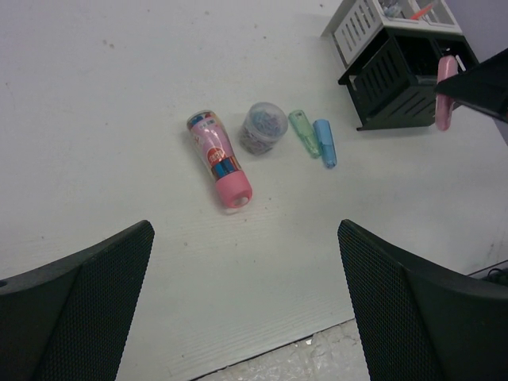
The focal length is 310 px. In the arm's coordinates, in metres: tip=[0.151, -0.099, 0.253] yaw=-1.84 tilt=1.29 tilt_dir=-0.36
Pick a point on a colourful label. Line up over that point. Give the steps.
Colourful label: at (221, 159)
Where the gripper would land: (183, 298)
Gap right in the picture: about 0.026 m
Gap up in the picture: about 0.167 m
Picture right, in the arm's axes = (cos(yaw), sin(yaw)) = (cos(-1.84), sin(-1.84)) = (-0.266, -0.964)
Picture up, in the arm's axes = (-sin(yaw), cos(yaw)) = (0.964, -0.266)
Move = gap right * picture right + gap up * picture up = 0.026 * (-0.266, -0.964) + 0.167 * (0.964, -0.266) = (0.154, -0.069) m
Target = tip + move = (0.151, -0.099) + (0.154, -0.069) = (0.305, -0.168) m
Length of the move = sqrt(0.154^2 + (-0.069)^2) = 0.169 m
Lined up before moving (within 0.02 m)? 0.169 >= 0.02, so no
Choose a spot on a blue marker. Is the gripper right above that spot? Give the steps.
Blue marker: at (325, 144)
Where the gripper would land: (183, 298)
Gap right in the picture: about 0.198 m
Gap up in the picture: about 0.244 m
Picture right, in the arm's axes = (cos(yaw), sin(yaw)) = (cos(-1.84), sin(-1.84)) = (-0.266, -0.964)
Picture up, in the arm's axes = (-sin(yaw), cos(yaw)) = (0.964, -0.266)
Move = gap right * picture right + gap up * picture up = 0.198 * (-0.266, -0.964) + 0.244 * (0.964, -0.266) = (0.183, -0.256) m
Target = tip + move = (0.151, -0.099) + (0.183, -0.256) = (0.334, -0.355) m
Length of the move = sqrt(0.183^2 + (-0.256)^2) = 0.315 m
Lined up (within 0.02 m)? 0.315 >= 0.02, so no
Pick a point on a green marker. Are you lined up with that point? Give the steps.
Green marker: at (303, 132)
Where the gripper would land: (183, 298)
Gap right in the picture: about 0.161 m
Gap up in the picture: about 0.259 m
Picture right, in the arm's axes = (cos(yaw), sin(yaw)) = (cos(-1.84), sin(-1.84)) = (-0.266, -0.964)
Picture up, in the arm's axes = (-sin(yaw), cos(yaw)) = (0.964, -0.266)
Move = gap right * picture right + gap up * picture up = 0.161 * (-0.266, -0.964) + 0.259 * (0.964, -0.266) = (0.207, -0.224) m
Target = tip + move = (0.151, -0.099) + (0.207, -0.224) = (0.358, -0.323) m
Length of the move = sqrt(0.207^2 + (-0.224)^2) = 0.305 m
Lined up (within 0.02 m)? 0.305 >= 0.02, so no
